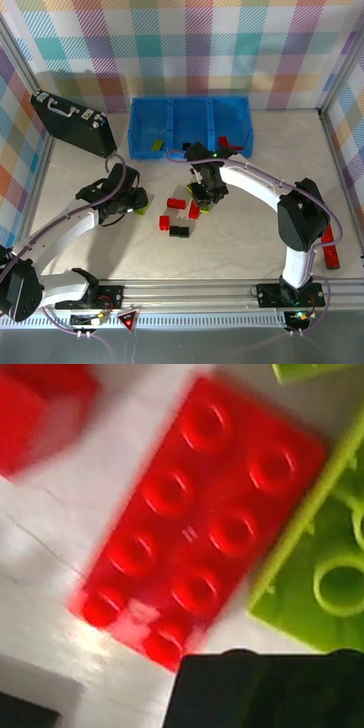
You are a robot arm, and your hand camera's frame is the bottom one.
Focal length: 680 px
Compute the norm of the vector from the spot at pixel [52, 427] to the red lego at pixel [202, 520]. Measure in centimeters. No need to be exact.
It's about 4 cm.
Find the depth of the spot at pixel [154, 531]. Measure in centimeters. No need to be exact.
Somewhere near 15 cm.
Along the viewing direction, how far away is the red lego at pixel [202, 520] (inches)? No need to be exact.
It's roughly 6 in from the lens.
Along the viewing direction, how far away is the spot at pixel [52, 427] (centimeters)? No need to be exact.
Maybe 14 cm.
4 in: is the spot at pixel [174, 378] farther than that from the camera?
yes
